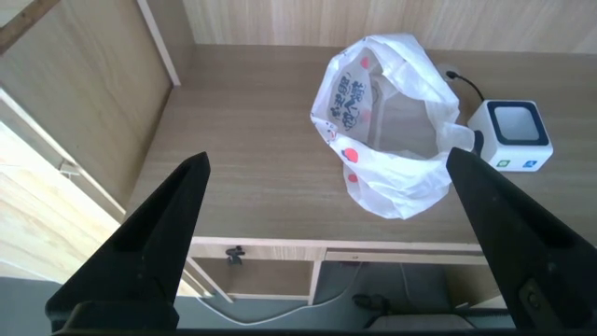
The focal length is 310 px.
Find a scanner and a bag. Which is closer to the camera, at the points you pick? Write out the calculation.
Scanner: at (512, 135), depth ≈ 49.7 cm
Bag: at (392, 140), depth ≈ 55.2 cm
Comparison: 49.7 < 55.2
Answer: scanner
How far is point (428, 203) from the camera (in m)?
0.436
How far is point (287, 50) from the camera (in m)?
0.706
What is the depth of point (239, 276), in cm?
99.6
